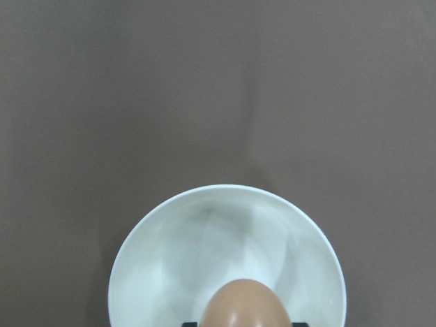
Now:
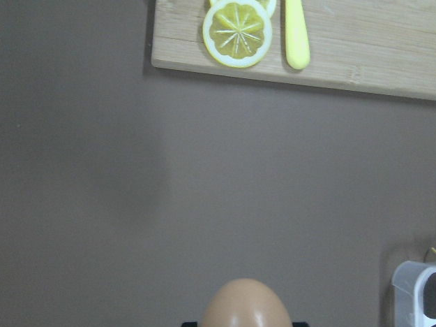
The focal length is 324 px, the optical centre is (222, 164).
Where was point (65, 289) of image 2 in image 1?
out of view
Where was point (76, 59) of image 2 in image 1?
out of view
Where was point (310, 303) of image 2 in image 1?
out of view
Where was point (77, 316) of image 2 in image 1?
out of view
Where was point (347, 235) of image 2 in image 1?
out of view
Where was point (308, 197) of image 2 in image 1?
out of view
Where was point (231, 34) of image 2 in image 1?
out of view
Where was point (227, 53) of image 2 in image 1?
out of view
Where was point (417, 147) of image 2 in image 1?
out of view
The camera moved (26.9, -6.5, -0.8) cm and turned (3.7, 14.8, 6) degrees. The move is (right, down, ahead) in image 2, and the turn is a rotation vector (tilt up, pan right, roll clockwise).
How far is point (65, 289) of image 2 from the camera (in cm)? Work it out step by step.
In image 1: out of view, so can't triangulate
Depth by eye ≈ 25.4 cm
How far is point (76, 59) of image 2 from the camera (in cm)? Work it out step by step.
In image 1: out of view, so can't triangulate
Depth by eye ≈ 26.8 cm
